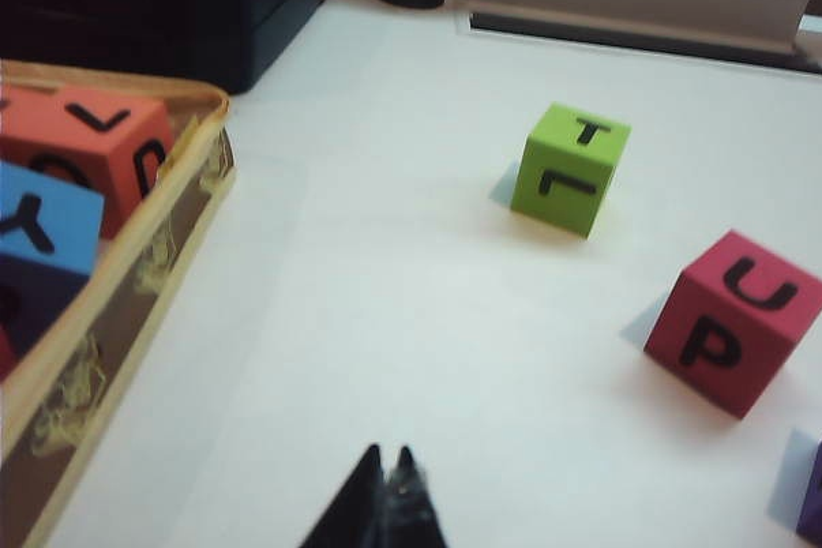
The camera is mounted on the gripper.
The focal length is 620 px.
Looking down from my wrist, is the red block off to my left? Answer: No.
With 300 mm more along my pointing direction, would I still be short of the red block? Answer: No.
